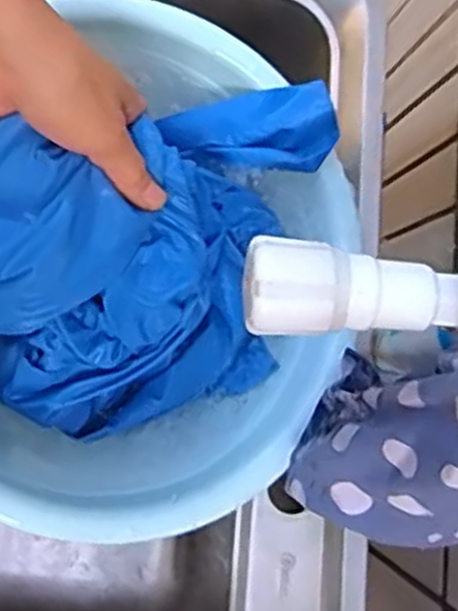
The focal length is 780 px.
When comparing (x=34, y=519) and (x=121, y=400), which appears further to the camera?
(x=121, y=400)

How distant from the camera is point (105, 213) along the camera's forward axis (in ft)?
1.34

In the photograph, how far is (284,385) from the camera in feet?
1.77

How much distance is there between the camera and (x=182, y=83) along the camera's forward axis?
529 mm

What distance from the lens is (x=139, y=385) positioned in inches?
20.69

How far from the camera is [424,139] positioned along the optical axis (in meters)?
0.82

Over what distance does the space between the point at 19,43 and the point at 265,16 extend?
1.027ft

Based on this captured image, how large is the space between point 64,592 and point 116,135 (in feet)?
1.50

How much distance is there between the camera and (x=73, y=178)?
390 mm

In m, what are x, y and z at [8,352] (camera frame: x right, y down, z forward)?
(-0.138, 0.029, 0.481)

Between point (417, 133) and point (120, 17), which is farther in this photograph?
point (417, 133)

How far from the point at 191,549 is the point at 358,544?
204 mm

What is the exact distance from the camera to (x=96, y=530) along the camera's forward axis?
44.5 centimetres

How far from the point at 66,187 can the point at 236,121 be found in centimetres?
17.0

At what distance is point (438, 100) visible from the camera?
79.2 centimetres

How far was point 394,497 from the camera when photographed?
0.36 m

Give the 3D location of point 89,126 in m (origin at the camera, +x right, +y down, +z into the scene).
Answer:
(-0.067, -0.086, 0.367)

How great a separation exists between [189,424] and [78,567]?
24.2 cm

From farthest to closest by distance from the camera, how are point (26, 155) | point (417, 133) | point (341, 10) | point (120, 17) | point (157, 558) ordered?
1. point (417, 133)
2. point (157, 558)
3. point (341, 10)
4. point (120, 17)
5. point (26, 155)

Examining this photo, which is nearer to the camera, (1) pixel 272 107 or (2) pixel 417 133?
(1) pixel 272 107

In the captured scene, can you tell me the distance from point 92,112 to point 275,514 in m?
0.31

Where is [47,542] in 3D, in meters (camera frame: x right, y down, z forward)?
(-0.161, 0.207, 0.692)

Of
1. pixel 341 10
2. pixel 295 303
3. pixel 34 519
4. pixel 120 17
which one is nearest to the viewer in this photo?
pixel 295 303
